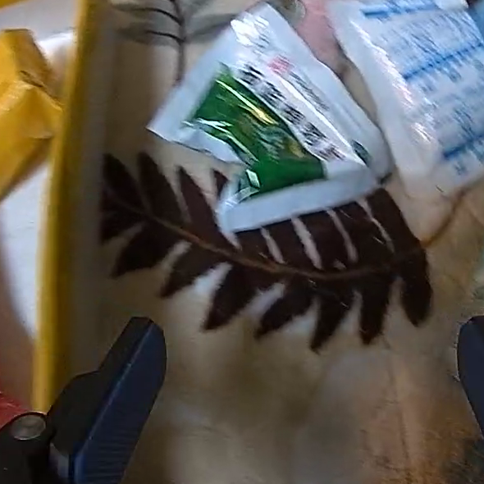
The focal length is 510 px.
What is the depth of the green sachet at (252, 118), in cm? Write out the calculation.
Real span: about 7.6 cm
Opposite edges: (201, 54), (326, 210)
Span in the image = sqrt((326 - 201)^2 + (210 - 54)^2) = 200 px
Distance = focal length * real span / span in the image = 510 * 7.6 / 200 = 19.4 cm
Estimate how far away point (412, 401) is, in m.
0.143
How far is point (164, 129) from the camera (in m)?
0.174
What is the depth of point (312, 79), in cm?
18.1
